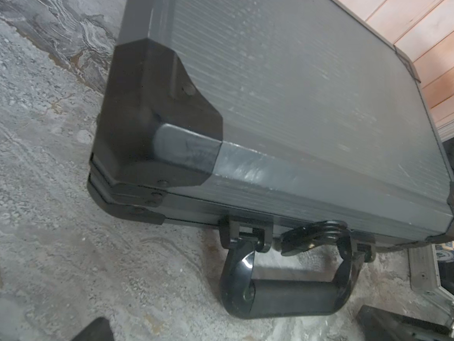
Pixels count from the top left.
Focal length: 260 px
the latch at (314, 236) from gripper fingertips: 10.3 cm
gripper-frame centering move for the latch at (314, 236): 5.2 cm right; 2.9 cm down
